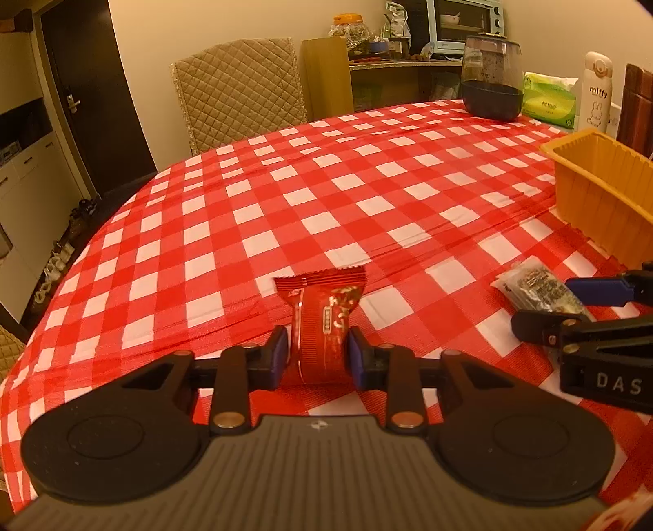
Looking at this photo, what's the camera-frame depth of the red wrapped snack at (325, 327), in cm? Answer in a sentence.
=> The estimated depth of the red wrapped snack at (325, 327) from the camera is 13.6 centimetres.
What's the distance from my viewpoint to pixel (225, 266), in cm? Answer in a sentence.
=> The camera sees pixel (225, 266) at a depth of 23.4 centimetres.
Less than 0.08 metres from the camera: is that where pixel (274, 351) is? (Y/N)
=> N
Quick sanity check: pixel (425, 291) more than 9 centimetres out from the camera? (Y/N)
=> Y
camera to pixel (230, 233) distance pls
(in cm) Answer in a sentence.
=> The z-distance from the camera to pixel (230, 233) is 26.8 centimetres.
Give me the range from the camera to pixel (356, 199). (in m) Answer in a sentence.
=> The estimated depth of pixel (356, 199) from the camera is 0.282 metres.
